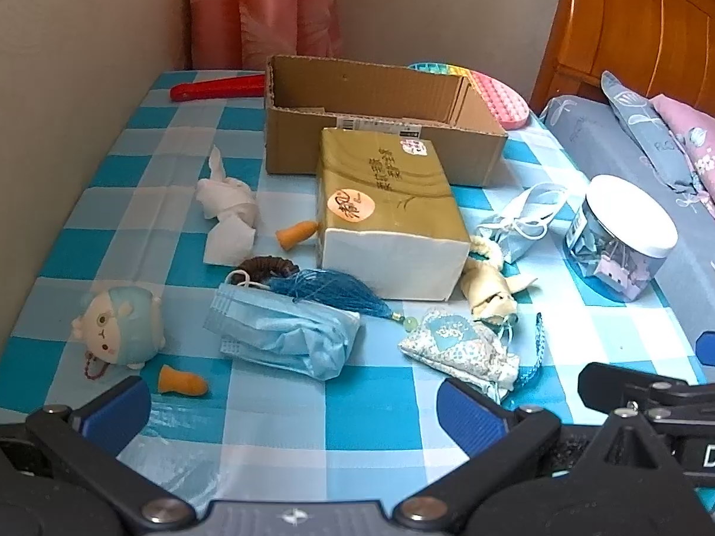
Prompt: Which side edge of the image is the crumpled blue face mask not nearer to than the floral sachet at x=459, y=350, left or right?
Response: right

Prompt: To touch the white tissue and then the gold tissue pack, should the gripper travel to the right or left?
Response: right

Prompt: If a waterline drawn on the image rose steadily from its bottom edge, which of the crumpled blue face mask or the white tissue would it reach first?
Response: the crumpled blue face mask

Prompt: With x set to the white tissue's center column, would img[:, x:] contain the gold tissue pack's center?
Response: yes

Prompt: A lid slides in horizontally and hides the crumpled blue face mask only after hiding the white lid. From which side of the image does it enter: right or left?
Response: right

